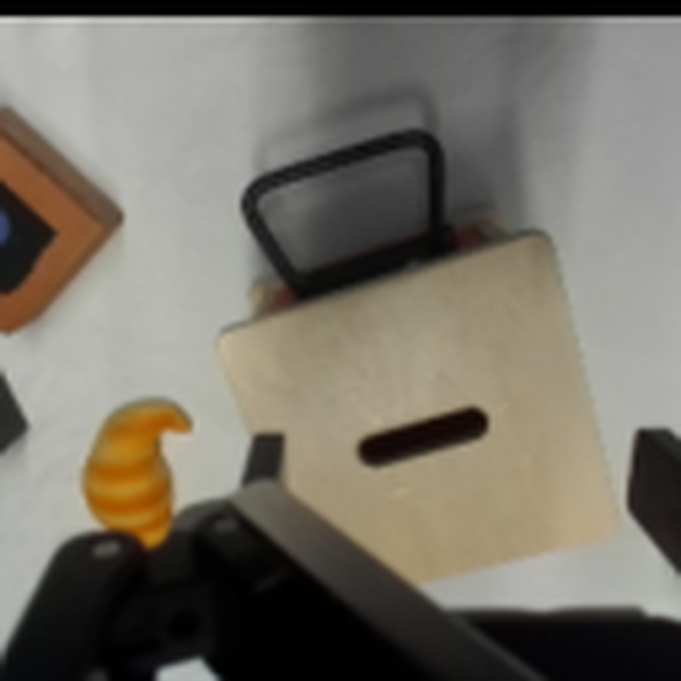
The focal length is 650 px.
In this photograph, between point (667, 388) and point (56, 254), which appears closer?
point (56, 254)

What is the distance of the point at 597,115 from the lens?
369mm

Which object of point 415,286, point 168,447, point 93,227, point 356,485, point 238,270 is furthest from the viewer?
point 168,447

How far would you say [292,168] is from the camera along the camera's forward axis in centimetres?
33.0

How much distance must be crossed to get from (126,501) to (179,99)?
24.6 cm

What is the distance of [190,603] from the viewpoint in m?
0.102

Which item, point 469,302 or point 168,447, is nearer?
point 469,302

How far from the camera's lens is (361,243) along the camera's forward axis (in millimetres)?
390

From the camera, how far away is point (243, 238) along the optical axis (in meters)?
0.388

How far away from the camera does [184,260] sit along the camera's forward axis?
392mm

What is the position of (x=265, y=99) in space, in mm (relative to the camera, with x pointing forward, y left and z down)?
(366, 42, -135)

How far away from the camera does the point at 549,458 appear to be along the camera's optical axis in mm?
315

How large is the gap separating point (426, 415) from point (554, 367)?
63mm

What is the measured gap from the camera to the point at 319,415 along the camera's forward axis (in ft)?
1.008

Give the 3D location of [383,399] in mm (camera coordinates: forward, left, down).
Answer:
(305, -20, 28)

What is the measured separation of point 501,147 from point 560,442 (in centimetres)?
17.1

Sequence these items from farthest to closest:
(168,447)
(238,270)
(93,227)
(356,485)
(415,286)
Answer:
(168,447) > (238,270) > (93,227) > (356,485) > (415,286)

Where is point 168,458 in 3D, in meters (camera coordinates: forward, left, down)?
(0.429, 0.115, 0.079)

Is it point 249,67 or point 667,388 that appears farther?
point 667,388

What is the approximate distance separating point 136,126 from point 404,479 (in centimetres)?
24.7

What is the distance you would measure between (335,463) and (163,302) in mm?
160

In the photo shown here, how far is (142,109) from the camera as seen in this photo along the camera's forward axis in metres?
0.368

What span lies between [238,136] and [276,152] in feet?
0.075
